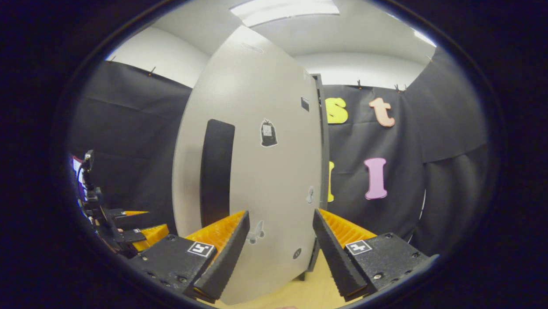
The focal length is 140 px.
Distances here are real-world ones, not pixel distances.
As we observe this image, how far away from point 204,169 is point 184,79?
1666 millimetres

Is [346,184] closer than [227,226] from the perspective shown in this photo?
No

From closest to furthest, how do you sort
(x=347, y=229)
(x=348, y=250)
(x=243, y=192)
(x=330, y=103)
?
(x=348, y=250), (x=347, y=229), (x=243, y=192), (x=330, y=103)

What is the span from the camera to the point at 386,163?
0.590 meters

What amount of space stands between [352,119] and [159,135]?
1425 millimetres

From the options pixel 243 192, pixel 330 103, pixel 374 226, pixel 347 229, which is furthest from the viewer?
pixel 330 103

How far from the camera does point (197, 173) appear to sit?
5.38 inches

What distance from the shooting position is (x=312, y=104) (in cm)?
34.3

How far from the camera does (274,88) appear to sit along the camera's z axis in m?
0.242

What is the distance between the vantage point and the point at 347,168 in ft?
2.270

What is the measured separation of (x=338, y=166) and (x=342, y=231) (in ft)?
2.269

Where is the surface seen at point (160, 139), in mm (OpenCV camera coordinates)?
(-927, -145, 872)

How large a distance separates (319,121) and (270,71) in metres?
0.194

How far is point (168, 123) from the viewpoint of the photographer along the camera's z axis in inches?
36.36

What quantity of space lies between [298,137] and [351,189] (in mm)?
575

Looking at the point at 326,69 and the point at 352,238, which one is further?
the point at 326,69

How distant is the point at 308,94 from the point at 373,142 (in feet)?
1.883

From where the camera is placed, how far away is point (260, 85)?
0.217 metres

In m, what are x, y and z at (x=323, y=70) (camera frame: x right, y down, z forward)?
(0.411, -0.800, 0.942)

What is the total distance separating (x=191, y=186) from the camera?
0.129 meters

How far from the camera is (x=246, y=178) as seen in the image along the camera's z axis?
0.184 metres

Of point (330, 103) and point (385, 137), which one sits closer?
point (385, 137)

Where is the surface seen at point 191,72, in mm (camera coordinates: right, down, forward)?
(-956, -1077, 1170)
